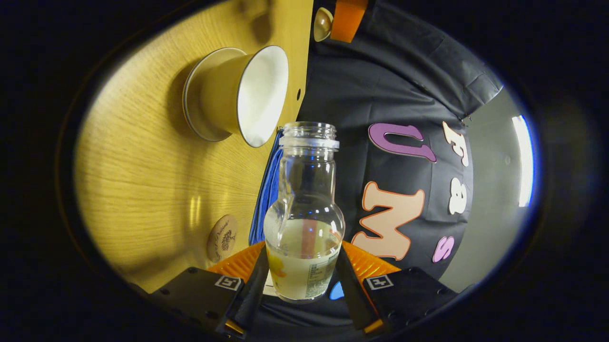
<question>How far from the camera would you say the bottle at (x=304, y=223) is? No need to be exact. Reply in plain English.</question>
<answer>About 92 millimetres.</answer>
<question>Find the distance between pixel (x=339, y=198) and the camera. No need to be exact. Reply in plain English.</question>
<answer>I'd estimate 570 millimetres.</answer>
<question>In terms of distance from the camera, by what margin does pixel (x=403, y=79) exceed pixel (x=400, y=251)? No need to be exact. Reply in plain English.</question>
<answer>By about 146 millimetres.</answer>
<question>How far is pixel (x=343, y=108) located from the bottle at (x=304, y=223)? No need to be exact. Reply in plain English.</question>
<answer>approx 736 millimetres</answer>
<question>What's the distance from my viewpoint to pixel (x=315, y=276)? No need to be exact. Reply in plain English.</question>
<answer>Roughly 95 millimetres from the viewpoint.</answer>
